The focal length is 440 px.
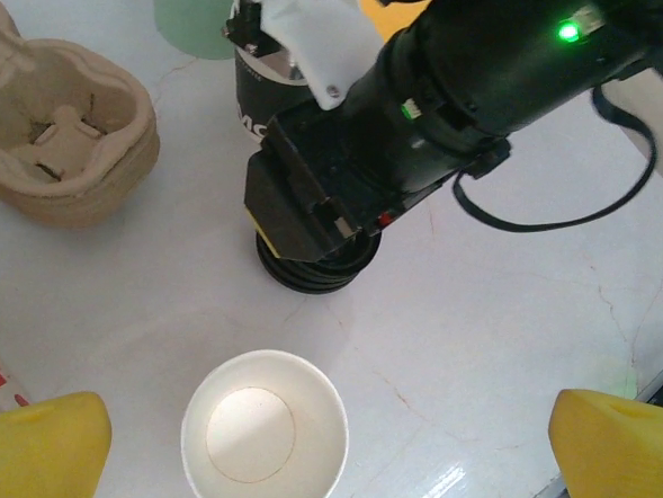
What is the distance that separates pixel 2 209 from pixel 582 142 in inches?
22.65

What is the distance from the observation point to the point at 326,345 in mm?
346

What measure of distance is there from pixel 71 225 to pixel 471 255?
327 mm

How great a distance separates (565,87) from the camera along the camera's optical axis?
0.133 m

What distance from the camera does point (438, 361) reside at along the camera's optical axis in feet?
1.199

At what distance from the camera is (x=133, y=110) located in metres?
0.286

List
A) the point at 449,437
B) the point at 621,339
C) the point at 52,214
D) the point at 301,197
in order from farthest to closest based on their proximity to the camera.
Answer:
the point at 621,339 > the point at 449,437 > the point at 52,214 > the point at 301,197

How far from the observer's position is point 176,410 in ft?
0.988

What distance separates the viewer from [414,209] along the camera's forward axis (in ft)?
1.366

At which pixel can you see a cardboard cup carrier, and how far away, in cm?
[51, 149], 29.8 cm

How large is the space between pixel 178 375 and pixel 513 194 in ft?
1.179

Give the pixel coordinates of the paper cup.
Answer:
(265,447)

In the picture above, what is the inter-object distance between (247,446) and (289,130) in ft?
0.738

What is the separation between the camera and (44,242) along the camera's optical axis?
32.0 cm

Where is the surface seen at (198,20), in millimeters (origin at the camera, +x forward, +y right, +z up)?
(383, -116, 200)

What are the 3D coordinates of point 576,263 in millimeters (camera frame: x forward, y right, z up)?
(443, 244, -14)

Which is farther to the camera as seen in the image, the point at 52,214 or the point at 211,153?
the point at 211,153

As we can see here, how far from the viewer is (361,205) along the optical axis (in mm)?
192

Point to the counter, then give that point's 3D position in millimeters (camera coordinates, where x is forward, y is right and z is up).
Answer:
(501,318), at (396, 151, -62)

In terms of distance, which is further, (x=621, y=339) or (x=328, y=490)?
(x=621, y=339)
